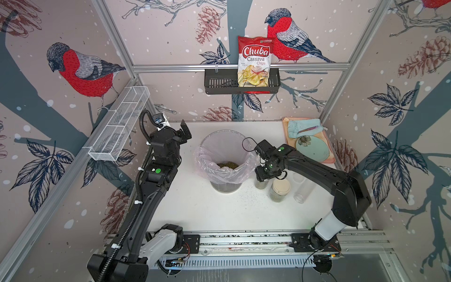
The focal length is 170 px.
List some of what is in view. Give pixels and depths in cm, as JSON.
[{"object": "mung beans in bin", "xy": [230, 164], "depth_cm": 99.7}, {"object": "teal folded cloth", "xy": [297, 127], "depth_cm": 118.5}, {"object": "white wire mesh shelf", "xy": [133, 99], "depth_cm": 92.4}, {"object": "iridescent pink utensil", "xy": [306, 129], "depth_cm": 120.4}, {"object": "mesh waste bin", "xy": [220, 188], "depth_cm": 86.0}, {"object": "red Chuba chips bag", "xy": [253, 70], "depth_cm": 89.0}]
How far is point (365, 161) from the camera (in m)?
0.878
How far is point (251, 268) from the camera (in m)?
0.695
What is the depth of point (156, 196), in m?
0.462
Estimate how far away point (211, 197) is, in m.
0.892
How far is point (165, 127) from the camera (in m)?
0.566
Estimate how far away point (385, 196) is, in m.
0.769
